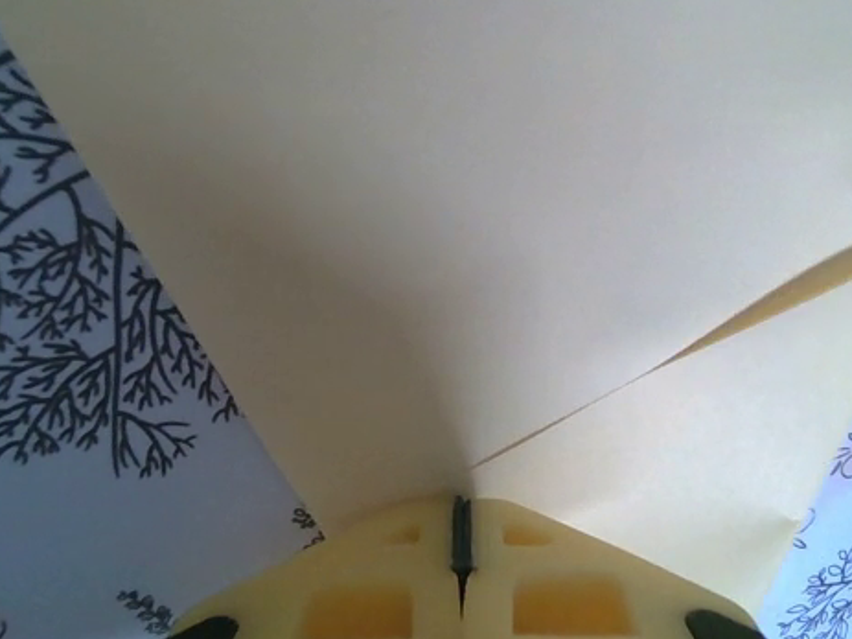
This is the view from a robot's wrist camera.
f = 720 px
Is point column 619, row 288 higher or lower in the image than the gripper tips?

higher

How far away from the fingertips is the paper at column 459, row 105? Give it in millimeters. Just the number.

55

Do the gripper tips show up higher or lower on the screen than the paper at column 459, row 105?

lower

